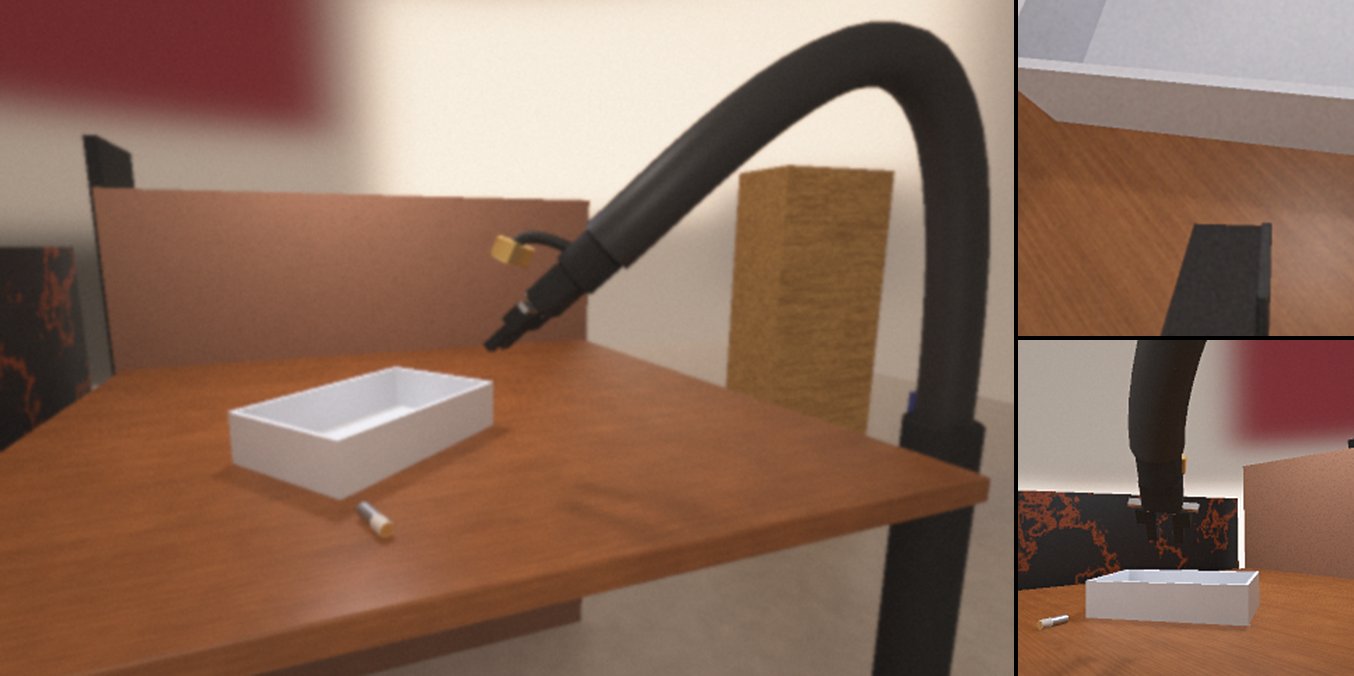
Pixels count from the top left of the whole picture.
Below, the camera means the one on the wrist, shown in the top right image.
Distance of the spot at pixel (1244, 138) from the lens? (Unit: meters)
around 0.249 m
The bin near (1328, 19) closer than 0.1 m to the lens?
no
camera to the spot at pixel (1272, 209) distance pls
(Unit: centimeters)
around 23.7 cm
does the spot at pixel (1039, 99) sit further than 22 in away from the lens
no
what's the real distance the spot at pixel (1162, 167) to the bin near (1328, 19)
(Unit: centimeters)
around 13.5 cm
